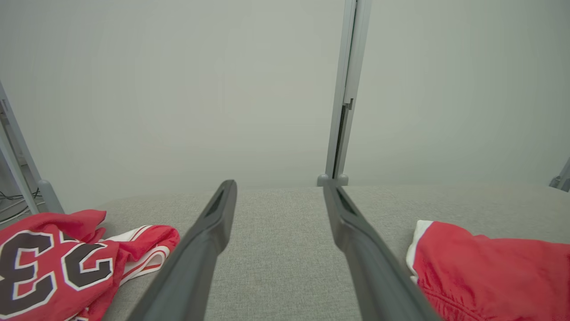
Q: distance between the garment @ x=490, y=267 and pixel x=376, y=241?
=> I get 9.3 inches.
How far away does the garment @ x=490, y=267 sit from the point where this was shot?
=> About 8.3 inches from the camera.
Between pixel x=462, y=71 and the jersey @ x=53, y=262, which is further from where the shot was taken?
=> Farther: pixel x=462, y=71
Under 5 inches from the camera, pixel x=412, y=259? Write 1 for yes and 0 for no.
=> 0
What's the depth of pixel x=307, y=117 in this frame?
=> I'd estimate 27.7 inches.
